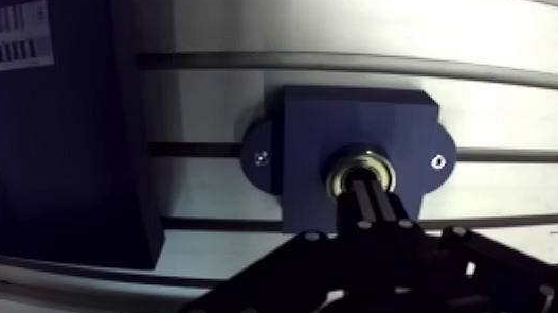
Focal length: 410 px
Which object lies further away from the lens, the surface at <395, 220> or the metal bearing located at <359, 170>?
The metal bearing located at <359, 170>
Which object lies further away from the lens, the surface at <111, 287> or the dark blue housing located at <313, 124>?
The surface at <111, 287>
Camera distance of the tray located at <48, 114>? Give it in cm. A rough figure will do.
20 cm
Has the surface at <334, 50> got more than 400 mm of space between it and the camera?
No
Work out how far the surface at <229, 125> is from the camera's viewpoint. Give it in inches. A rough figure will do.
8 in
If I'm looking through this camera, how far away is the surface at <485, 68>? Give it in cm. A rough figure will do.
20 cm
